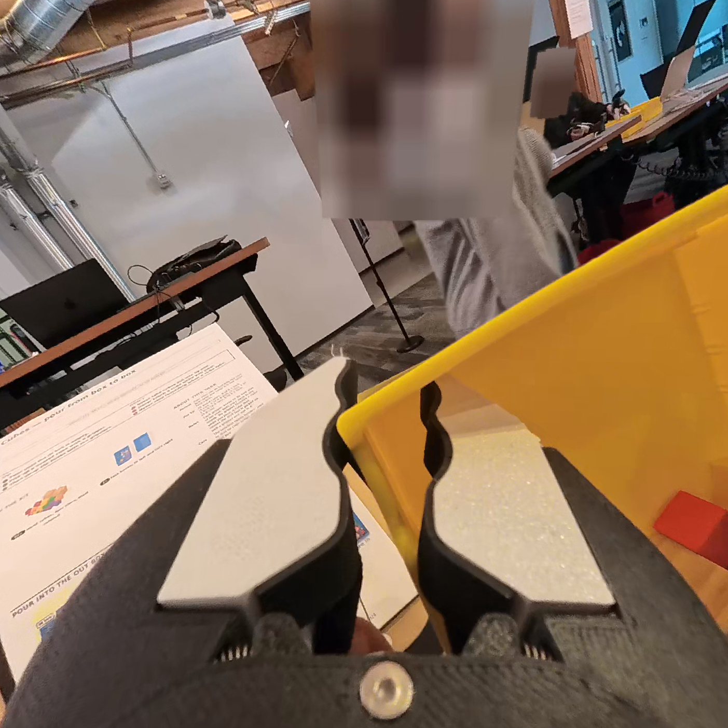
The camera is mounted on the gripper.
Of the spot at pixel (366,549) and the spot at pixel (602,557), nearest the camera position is the spot at pixel (602,557).
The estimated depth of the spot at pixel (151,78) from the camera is 4.052 m.
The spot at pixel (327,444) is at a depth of 0.093 m.
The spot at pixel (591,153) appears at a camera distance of 2.406 m.
